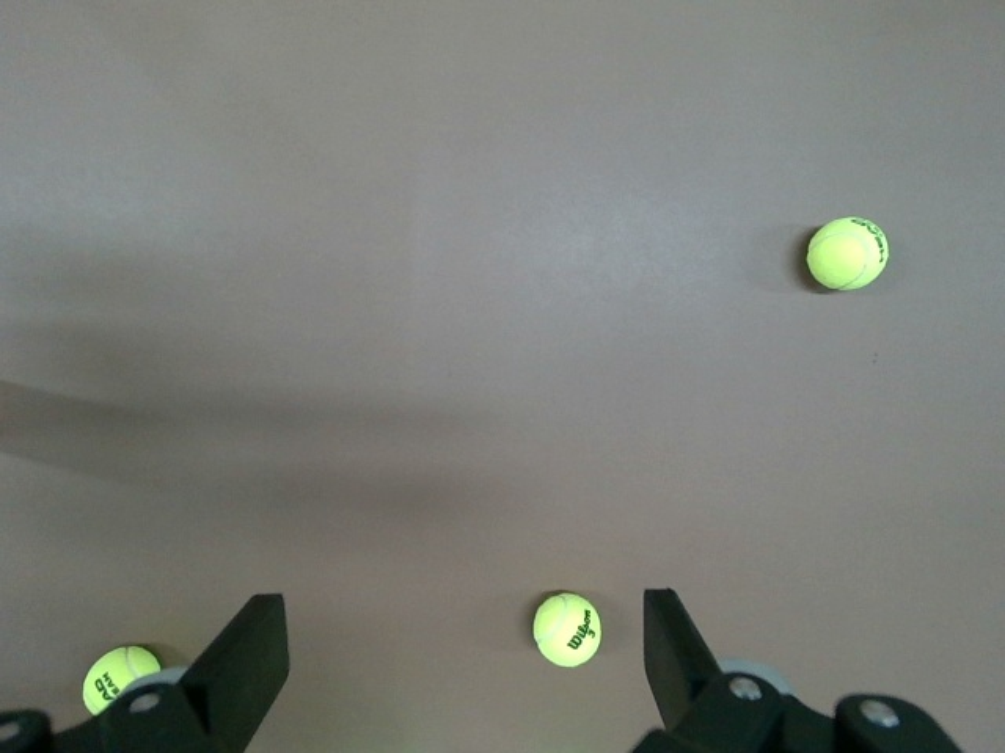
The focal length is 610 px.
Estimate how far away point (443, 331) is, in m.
0.612
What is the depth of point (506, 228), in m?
0.599
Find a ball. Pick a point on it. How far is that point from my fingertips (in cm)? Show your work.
Where the fingertips would meet: at (466, 599), depth ≈ 16.4 cm
Ball: at (850, 250), depth ≈ 54.5 cm
Forward = object depth − fingertip depth = 54.5 − 16.4 = 38.1 cm
Right of the fingertips ≈ 32.2 cm
Down from the fingertips ≈ -17.6 cm
Distance = √(forward² + right² + down²) = √(38.1² + 32.2² + (-17.6)²) = 52.9 cm
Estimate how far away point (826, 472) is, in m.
0.630
